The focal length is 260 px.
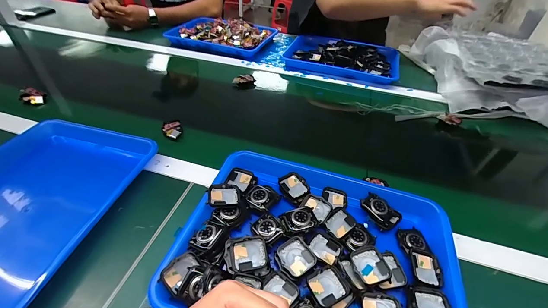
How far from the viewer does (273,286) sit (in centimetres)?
30.3

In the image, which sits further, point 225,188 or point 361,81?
point 361,81

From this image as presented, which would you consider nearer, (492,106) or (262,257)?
(262,257)

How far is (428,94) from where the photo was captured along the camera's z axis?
0.676 m

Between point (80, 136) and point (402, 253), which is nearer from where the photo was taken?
point (402, 253)

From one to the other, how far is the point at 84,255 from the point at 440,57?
0.884 metres

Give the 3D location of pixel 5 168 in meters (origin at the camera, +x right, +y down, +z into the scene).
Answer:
(-0.471, 0.025, 0.463)

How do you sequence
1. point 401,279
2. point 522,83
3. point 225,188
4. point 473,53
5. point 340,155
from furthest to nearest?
point 340,155 → point 473,53 → point 522,83 → point 225,188 → point 401,279

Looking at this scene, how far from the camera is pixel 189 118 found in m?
1.728

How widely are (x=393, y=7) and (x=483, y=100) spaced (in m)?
0.341

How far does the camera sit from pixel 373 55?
0.767 m

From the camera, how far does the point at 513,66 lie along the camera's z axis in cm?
62.0

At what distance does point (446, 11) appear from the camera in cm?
70.0

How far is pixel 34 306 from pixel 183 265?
0.180 m

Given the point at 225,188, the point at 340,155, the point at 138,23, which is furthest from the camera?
the point at 340,155

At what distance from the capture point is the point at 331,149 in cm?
117.7

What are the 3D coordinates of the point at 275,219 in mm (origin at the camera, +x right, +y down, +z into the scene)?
(3, 87, 348)

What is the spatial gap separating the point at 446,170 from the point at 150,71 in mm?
1955

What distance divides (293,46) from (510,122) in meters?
0.614

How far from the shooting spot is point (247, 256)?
31.2 centimetres

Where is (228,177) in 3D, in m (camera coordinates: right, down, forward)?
(-0.068, 0.035, 0.397)

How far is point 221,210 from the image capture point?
0.351m

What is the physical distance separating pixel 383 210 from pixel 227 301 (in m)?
0.251
